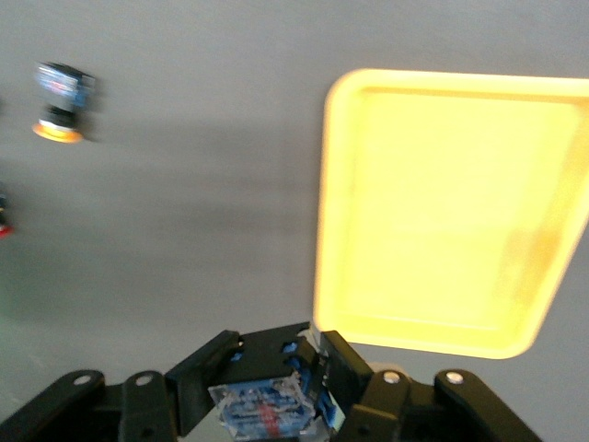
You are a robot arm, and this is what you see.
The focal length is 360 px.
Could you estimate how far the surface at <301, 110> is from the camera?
372mm.
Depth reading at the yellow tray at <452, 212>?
396mm.
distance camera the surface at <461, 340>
459mm.
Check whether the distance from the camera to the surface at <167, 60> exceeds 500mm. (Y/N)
N.
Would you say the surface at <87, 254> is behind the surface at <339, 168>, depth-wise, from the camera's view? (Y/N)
Y.
